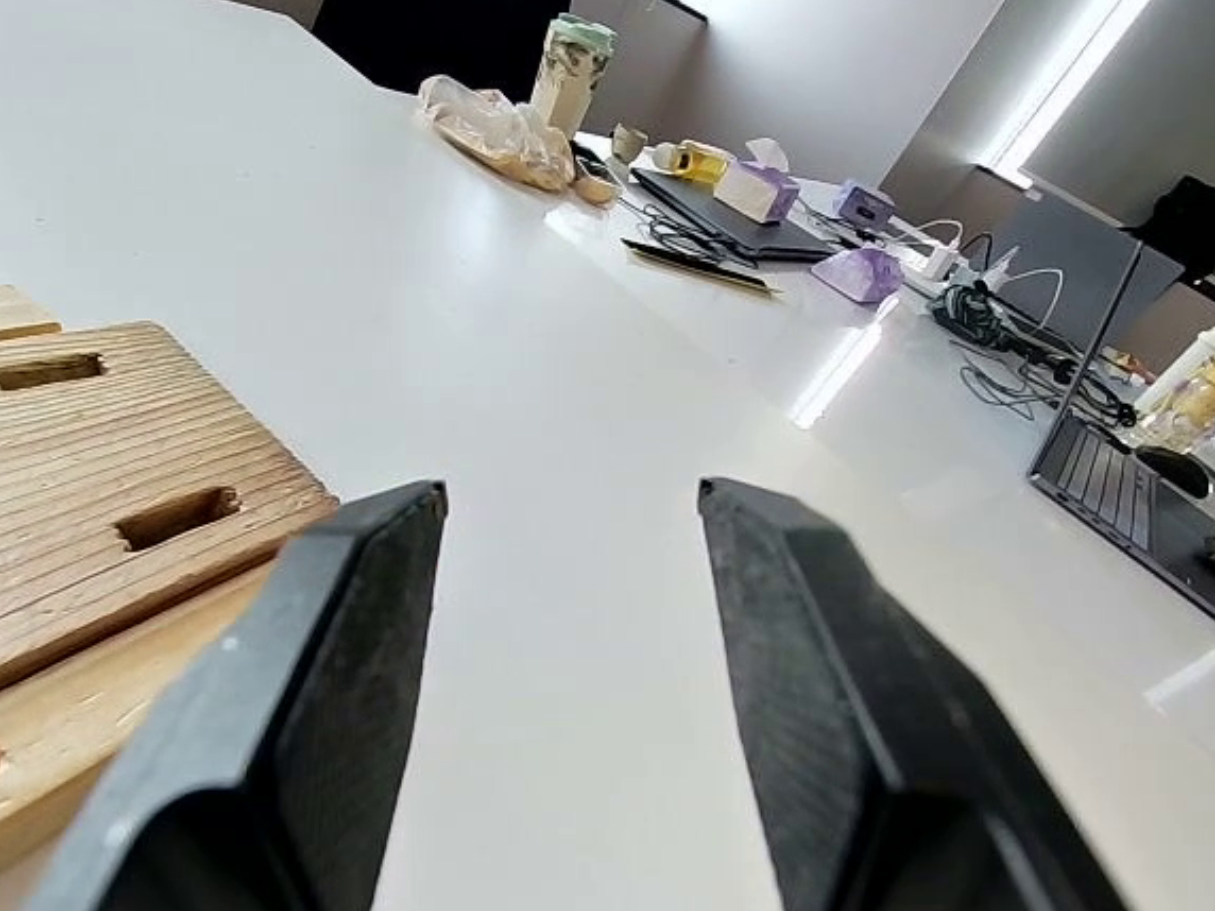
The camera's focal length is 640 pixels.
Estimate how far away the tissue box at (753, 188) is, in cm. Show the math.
Real size ≈ 11.1 cm
Endpoints: (725, 174), (791, 207)
Apparent size = √((791 − 725)² + (207 − 174)²) = 74 px
Distance = focal length × real size ÷ apparent size = 640 × 11.1 ÷ 74 = 96.0 cm
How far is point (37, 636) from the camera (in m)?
0.156
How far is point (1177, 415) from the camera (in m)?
0.876
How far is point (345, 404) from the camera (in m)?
0.322
